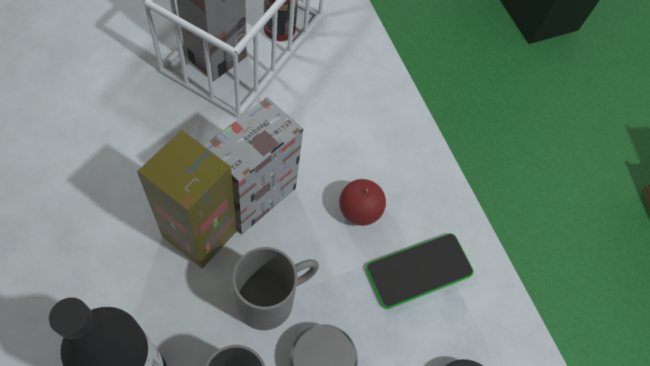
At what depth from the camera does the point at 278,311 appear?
2.358ft

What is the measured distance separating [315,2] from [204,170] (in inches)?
19.64

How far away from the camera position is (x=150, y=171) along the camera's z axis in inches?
25.99

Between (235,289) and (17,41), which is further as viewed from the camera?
(17,41)

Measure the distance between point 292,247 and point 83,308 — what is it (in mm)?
390

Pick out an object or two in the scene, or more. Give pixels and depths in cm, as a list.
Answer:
- bottle (101, 336): 52.7 cm
- mug (268, 286): 81.3 cm
- box (260, 160): 71.3 cm
- phone (418, 270): 84.0 cm

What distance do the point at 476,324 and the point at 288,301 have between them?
0.277 m

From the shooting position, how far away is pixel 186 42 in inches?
36.63

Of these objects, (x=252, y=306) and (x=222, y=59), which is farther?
(x=222, y=59)

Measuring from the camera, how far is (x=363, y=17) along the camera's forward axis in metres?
1.046

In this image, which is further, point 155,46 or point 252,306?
point 155,46

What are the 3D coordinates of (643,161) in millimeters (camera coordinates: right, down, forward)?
(933, -63, 1777)

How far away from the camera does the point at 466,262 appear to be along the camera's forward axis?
33.56 inches

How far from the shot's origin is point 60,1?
0.997 metres

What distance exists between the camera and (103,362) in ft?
1.798

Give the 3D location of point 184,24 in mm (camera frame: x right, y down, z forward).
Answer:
(-186, -210, 804)

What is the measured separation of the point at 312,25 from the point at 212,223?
43.0 centimetres

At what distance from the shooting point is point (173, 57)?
95.7cm
